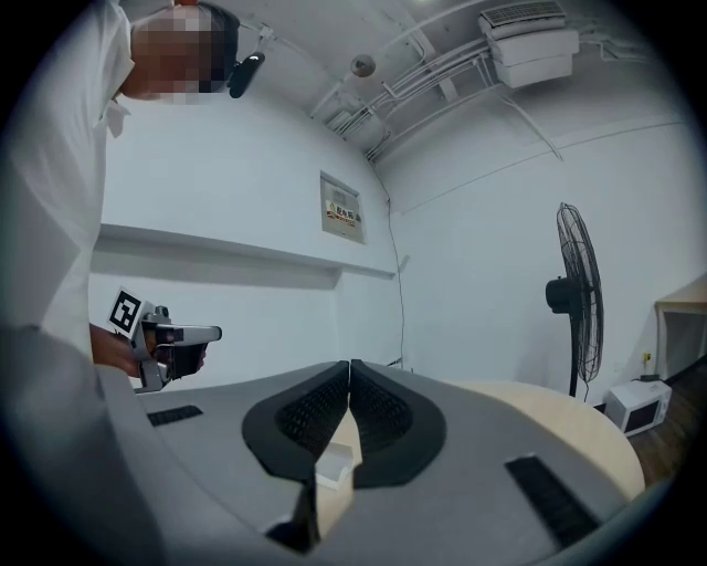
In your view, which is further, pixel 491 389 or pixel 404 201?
pixel 404 201

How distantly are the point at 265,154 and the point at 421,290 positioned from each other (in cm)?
163.4

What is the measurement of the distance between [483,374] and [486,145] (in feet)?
6.679

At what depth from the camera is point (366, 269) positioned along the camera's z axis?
4.325 feet

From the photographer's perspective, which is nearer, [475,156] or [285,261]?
[285,261]

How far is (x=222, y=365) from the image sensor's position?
1.994 ft

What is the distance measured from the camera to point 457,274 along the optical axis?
1297mm

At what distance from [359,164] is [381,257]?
3.718ft

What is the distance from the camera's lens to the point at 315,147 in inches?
47.28

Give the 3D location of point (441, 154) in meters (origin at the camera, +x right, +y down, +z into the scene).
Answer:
(0.883, -1.305, 1.384)

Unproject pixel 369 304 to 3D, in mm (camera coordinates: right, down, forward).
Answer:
(106, 191, 1300)

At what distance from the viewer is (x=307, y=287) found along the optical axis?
3.491 ft

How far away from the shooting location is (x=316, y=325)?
1043 mm

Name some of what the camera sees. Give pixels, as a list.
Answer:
- pale block [336, 467]
- standing fan [573, 292]

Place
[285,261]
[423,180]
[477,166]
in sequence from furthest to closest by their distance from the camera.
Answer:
[423,180] → [477,166] → [285,261]

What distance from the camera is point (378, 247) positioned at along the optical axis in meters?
1.484

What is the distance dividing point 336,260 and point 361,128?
1.634m

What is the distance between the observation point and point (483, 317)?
3.705 ft
